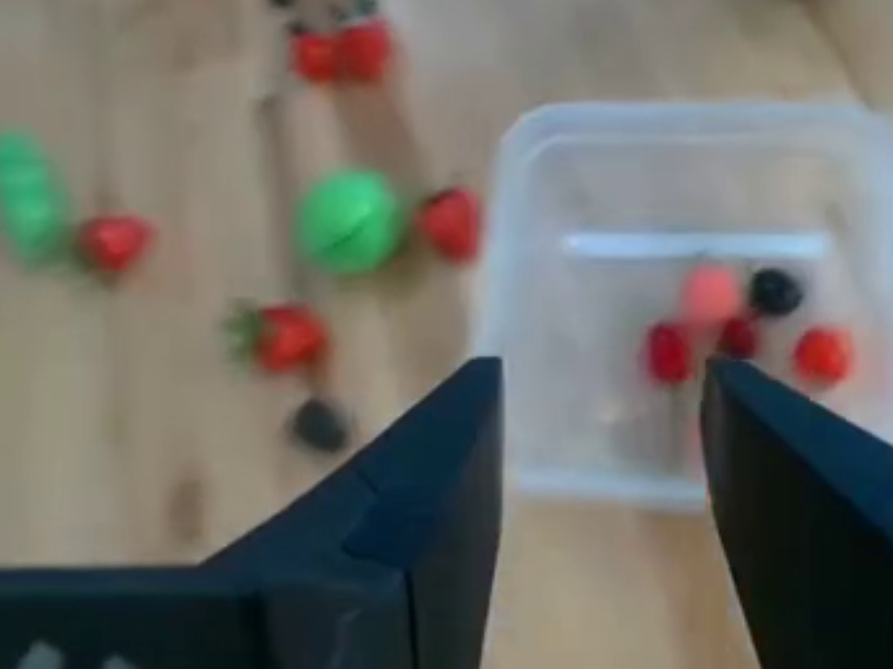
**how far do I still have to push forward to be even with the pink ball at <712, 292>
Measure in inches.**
9.8 in

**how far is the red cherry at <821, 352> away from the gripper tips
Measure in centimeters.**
27.6 cm

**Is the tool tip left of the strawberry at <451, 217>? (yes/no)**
no

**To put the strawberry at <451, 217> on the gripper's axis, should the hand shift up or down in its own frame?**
down

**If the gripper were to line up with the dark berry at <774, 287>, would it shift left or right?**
right

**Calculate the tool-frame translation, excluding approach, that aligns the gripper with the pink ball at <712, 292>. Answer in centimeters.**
right: 6.9 cm / down: 9.4 cm

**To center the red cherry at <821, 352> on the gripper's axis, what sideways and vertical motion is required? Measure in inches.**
right: 4.4 in / down: 4.4 in

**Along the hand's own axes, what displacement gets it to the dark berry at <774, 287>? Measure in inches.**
right: 3.8 in / down: 3.6 in / forward: 9.8 in

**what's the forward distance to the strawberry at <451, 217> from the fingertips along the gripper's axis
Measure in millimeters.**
291 mm

